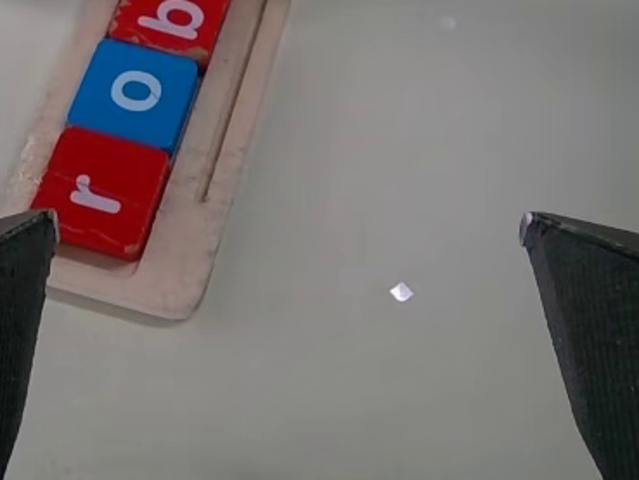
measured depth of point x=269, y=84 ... 20.7cm
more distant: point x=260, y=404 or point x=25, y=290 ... point x=260, y=404
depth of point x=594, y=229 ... 9.4cm
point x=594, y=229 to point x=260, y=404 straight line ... 10.4cm
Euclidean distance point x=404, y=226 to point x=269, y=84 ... 5.9cm
